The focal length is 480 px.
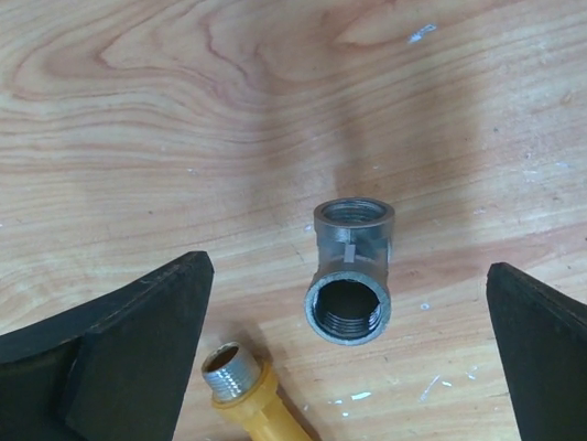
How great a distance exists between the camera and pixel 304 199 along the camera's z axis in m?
0.179

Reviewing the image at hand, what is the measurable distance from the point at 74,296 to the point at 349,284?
132 millimetres

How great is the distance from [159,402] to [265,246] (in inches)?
3.27

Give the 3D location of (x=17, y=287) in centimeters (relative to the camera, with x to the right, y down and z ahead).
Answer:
(-12.0, 2.9, 22.3)

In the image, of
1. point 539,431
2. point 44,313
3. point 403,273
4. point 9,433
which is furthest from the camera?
point 44,313

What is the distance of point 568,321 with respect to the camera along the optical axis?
0.089m

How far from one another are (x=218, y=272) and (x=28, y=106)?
94 millimetres

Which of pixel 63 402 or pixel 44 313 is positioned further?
pixel 44 313

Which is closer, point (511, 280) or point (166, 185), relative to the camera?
point (511, 280)

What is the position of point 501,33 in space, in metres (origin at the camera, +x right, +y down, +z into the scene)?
(0.066, -0.060, 0.143)

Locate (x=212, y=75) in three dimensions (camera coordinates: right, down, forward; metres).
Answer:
(-0.028, -0.050, 0.168)

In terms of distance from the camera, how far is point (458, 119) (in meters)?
0.157

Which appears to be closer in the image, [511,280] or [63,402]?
[63,402]

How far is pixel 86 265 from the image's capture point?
0.211m

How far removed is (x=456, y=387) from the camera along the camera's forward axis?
7.85 inches

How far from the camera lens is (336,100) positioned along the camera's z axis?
6.40 inches

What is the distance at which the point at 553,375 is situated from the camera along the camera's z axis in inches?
3.73

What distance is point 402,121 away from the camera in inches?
6.33

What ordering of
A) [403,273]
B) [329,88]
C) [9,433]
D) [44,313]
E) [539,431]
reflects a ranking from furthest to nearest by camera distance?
[44,313], [403,273], [329,88], [539,431], [9,433]

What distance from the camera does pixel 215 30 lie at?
0.531ft

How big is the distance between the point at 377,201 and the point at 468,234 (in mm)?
41

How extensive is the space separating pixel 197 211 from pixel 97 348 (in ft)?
0.343

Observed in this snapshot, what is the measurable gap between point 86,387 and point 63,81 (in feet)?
0.431
